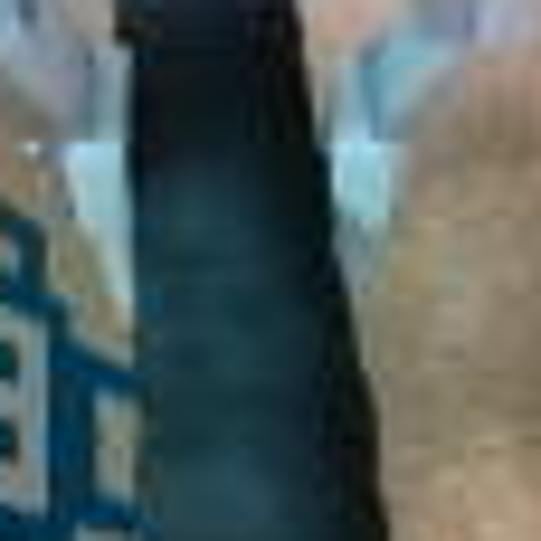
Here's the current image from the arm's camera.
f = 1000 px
[request] What depth would a depth sensor at the camera report for the spot at (431, 441)?
[reply] 25.7cm
[request] Give me the range from the camera to the spot at (450, 488).
[reply] 24.9cm
[request] What depth would a depth sensor at the camera report for the spot at (384, 279)?
[reply] 28.2cm
[request] The spot at (317, 33) and the spot at (450, 403): which is further from the camera?
[reply] the spot at (317, 33)
[request] The spot at (526, 251) — depth?
[reply] 26.4cm
